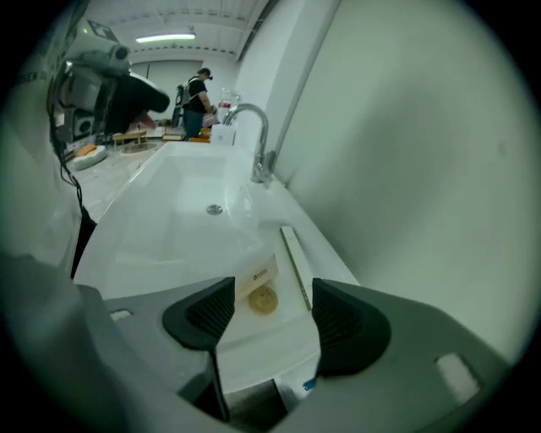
Q1. how far away is the flat pale packet near (260, 275) from the camera in this shot
Tell me briefly.
A1. Depth: 0.191 m.

Q2. how far away is the spot at pixel (324, 254) from the camera in this shot
Tell me briefly.
A2. Depth: 0.248 m.

Q3. how far away is the spot at pixel (341, 186) from the camera in this shot
Tell me briefly.
A3. Depth: 0.342 m.

Q4. how far away is the spot at pixel (221, 167) from the camera in this shot
Tell me briefly.
A4. Depth: 0.648 m.

Q5. how far away is the spot at pixel (168, 138) from the camera in this shot
Tell me briefly.
A5. Depth: 2.779 m.

